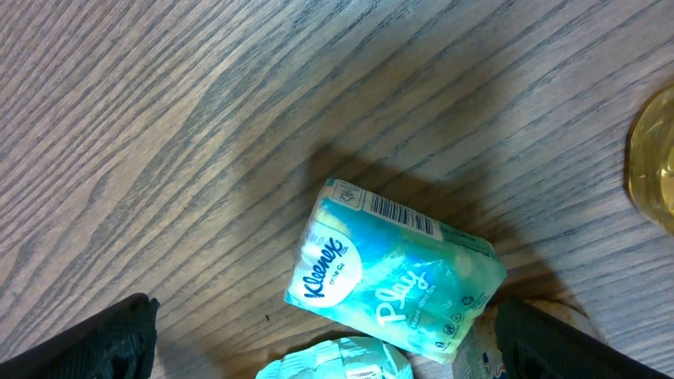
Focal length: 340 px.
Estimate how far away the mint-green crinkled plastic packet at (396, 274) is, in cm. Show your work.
True size ~ 7.4 cm
Endpoints: (303, 236), (482, 310)
Size in the image = sqrt((482 - 303)**2 + (310 - 236)**2) = 194 px
Depth = focal length * true size / size in the image = 340 * 7.4 / 194 = 13.0 cm
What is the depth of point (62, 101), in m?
0.15
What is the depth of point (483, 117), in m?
0.13
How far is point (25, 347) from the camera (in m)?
0.23
